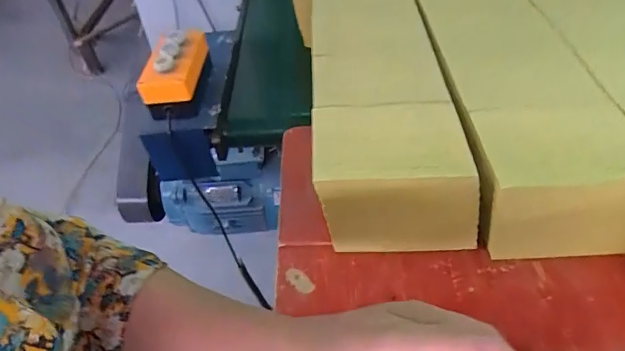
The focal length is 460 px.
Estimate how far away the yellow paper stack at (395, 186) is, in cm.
53.6
